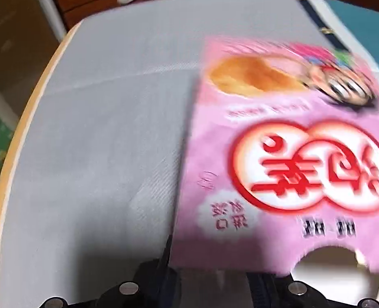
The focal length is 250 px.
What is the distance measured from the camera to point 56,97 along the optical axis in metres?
0.227

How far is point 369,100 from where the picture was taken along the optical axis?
0.380 feet

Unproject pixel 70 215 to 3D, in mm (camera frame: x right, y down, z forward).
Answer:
(-83, 40, 156)

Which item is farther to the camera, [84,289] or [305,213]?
[84,289]

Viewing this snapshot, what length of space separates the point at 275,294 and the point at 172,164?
11.2 cm

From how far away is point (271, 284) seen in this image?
0.239ft

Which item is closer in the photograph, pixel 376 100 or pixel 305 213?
pixel 305 213

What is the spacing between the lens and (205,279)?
124 millimetres

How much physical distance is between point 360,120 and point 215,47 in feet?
0.334

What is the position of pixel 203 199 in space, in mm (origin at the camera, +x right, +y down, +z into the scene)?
(6, 18, 101)

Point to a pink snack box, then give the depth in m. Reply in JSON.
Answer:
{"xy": [304, 160], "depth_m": 0.100}

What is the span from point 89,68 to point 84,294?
8.48 inches

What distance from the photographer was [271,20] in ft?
0.848

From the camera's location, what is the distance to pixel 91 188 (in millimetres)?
165

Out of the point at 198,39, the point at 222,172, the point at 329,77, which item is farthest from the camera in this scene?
the point at 198,39

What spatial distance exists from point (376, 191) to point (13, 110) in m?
1.000

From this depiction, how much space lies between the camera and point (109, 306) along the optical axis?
2.49 inches

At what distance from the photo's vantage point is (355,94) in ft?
0.390
